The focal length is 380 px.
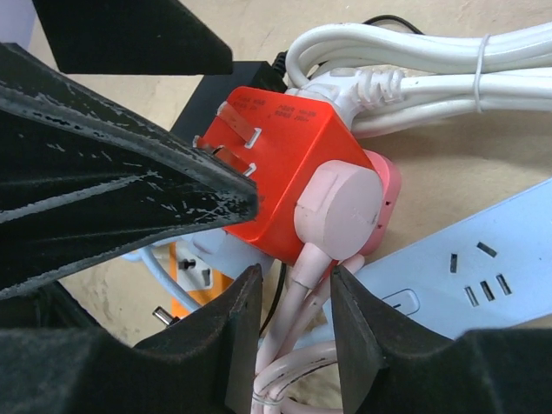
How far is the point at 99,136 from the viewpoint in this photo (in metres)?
0.09

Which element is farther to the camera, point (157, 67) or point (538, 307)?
point (157, 67)

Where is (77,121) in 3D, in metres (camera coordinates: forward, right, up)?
(0.080, -0.040, 0.017)

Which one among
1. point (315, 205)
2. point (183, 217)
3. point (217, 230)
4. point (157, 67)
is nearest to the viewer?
point (183, 217)

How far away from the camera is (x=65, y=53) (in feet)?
0.56

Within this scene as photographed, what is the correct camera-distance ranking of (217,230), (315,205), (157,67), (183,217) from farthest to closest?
(157,67) > (217,230) > (315,205) > (183,217)

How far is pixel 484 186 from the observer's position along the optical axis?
166 millimetres

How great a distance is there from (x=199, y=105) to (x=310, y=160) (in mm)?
95

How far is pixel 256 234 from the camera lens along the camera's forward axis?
13.2cm

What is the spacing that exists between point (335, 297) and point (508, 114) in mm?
120

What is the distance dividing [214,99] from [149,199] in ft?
0.36

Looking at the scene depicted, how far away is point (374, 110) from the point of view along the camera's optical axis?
168 mm

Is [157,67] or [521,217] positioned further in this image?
[157,67]

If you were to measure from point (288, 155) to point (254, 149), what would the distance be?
0.02 meters

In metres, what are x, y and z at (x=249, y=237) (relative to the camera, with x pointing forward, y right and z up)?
(0.133, -0.009, -0.011)

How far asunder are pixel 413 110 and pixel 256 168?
7.4 centimetres

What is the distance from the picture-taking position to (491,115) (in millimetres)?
168

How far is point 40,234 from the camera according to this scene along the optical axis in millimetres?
102

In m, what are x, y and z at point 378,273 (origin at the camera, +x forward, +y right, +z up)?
(0.170, 0.047, -0.031)

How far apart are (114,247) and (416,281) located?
118 millimetres

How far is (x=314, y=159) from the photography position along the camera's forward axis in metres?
0.13

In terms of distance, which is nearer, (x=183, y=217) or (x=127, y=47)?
(x=183, y=217)

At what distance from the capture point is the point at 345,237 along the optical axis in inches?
5.36
